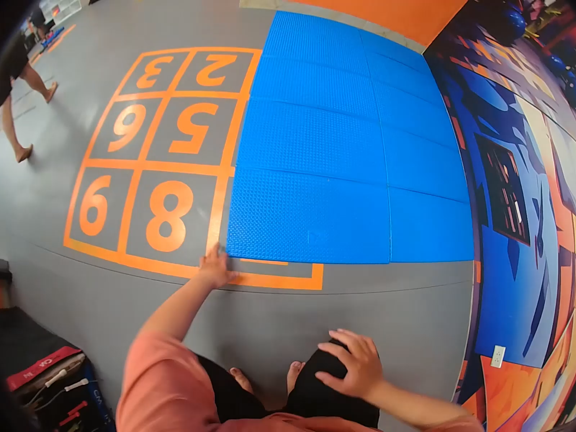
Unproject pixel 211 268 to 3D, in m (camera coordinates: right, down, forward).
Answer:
(-0.201, 0.136, 0.547)

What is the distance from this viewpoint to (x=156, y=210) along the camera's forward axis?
0.71 m

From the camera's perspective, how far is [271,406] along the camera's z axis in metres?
0.65

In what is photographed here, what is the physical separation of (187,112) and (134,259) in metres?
0.63

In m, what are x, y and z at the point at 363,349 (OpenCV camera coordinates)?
(0.140, 0.254, 0.346)

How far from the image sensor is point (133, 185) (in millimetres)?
720

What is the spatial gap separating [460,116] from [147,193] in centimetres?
177.4

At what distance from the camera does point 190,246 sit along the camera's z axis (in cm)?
70.7

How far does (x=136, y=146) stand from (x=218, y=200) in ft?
1.57

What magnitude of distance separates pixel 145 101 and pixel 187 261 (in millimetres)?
795

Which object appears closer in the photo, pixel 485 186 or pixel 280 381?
pixel 280 381

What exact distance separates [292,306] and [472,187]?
119.9cm

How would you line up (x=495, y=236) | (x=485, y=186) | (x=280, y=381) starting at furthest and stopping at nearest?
(x=485, y=186) → (x=495, y=236) → (x=280, y=381)

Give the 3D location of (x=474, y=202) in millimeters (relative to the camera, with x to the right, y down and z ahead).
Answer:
(1066, -80, 935)

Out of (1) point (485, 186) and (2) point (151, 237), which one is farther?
(1) point (485, 186)

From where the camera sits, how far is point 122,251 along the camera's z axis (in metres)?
0.66

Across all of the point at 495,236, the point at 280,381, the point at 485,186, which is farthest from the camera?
the point at 485,186

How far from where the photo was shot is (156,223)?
2.297ft

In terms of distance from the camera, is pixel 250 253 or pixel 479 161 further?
pixel 479 161

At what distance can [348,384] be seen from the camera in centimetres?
30.5

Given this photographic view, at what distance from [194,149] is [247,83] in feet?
1.38

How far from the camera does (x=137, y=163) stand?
74.4 centimetres

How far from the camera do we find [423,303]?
84.7cm
